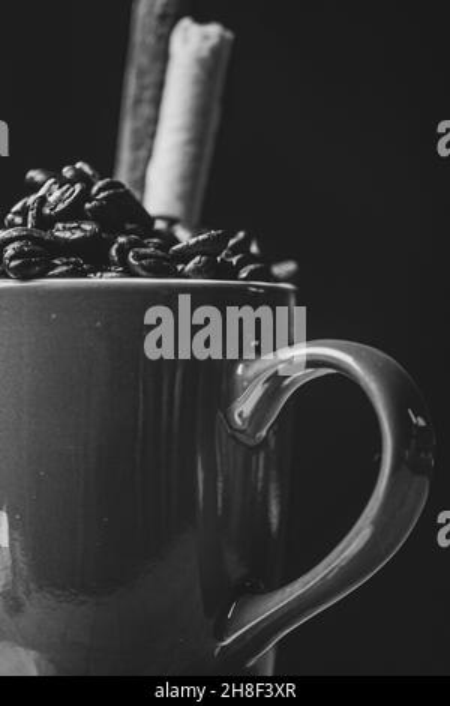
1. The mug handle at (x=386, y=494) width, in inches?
1.6 in
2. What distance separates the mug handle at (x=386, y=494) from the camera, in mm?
256 mm
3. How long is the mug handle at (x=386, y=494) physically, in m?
0.065 m
